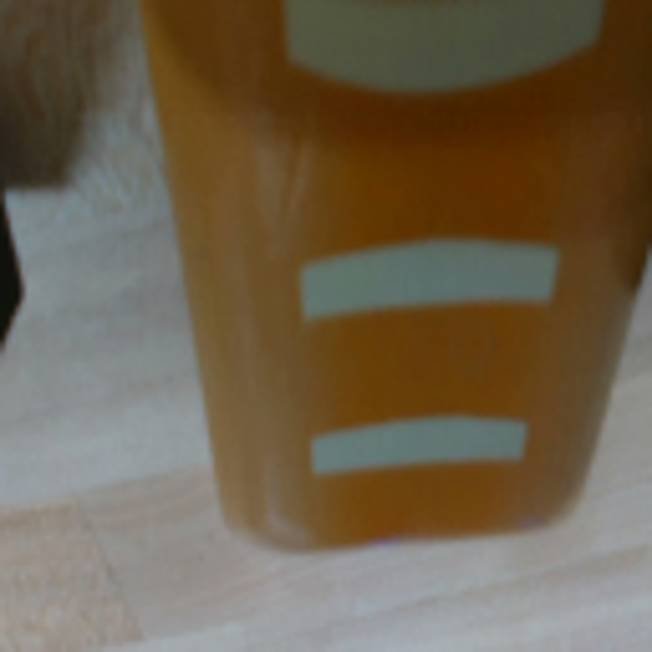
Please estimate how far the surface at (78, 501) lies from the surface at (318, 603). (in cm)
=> 4.9
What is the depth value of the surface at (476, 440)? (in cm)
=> 6.3
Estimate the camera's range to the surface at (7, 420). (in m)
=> 0.097
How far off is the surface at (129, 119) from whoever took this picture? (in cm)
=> 7.3
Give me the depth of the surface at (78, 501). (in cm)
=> 10.8
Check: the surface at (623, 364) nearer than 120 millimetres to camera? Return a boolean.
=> True
